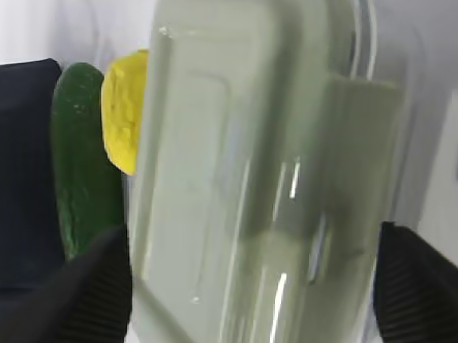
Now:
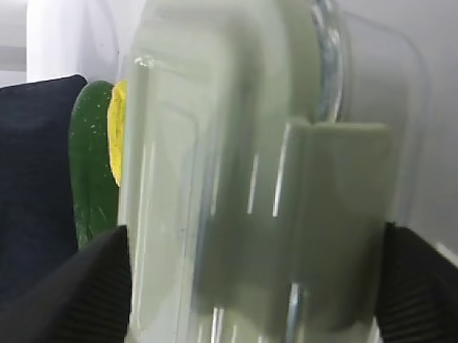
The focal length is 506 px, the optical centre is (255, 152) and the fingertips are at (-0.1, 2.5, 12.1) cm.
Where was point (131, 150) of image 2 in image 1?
[151, 116]
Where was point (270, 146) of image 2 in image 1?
[307, 98]
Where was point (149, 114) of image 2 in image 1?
[174, 80]
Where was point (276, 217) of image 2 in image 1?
[310, 157]
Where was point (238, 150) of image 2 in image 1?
[275, 104]
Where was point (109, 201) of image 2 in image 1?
[92, 179]
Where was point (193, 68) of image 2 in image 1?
[230, 35]
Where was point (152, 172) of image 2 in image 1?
[176, 132]
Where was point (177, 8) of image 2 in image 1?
out of view
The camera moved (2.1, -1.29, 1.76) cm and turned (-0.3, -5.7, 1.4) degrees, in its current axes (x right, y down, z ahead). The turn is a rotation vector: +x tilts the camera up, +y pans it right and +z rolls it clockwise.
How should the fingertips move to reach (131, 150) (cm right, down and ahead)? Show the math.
Same point in image 1: (151, 116)
Lens distortion: small
Without the rotation = (151, 116) rotated by (0.3, 5.7, -1.4) degrees = (202, 116)
Disparity in x = 202 - 131 = 71 px
Pixels from centre = 202 - 255 = -53 px
Depth = (focal length · move right - pixels from centre · move ahead) / disparity = (506 · 2.1 - (-53) · 1.76) / 71 = (1062.6 - (-93.28)) / 71 = 1155.88 / 71 = 16.3 cm
Right of the camera = (x - centre x) · depth / focal length = (131 - 255) · 16.3 / 506 = -4.0 cm
Down from the camera = (y - centre y) · depth / focal length = (150 - 152) · 16.3 / 506 = -0.1 cm
From the fingertips = (right, down, depth) - fingertips = (-4.0, -0.1, 16.3) - (-0.1, 2.5, 12.1) = (-3.9, -2.6, 4.2) cm
Between the fingers? no
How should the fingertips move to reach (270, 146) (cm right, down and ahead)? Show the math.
Same point in image 1: (307, 98)
Lens distortion: small
Without the rotation = (307, 98) rotated by (0.3, 5.7, -1.4) degrees = (357, 93)
Disparity in x = 357 - 270 = 87 px
Pixels from centre = 357 - 255 = 102 px
Depth = (focal length · move right - pixels from centre · move ahead) / disparity = (506 · 2.1 - 102 · 1.76) / 87 = (1062.6 - 179.52) / 87 = 883.08 / 87 = 10.2 cm
Right of the camera = (x - centre x) · depth / focal length = (270 - 255) · 10.2 / 506 = 0.3 cm
Down from the camera = (y - centre y) · depth / focal length = (146 - 152) · 10.2 / 506 = -0.1 cm
From the fingertips = (right, down, depth) - fingertips = (0.3, -0.1, 10.2) - (-0.1, 2.5, 12.1) = (0.4, -2.6, -1.9) cm
Between the fingers? no
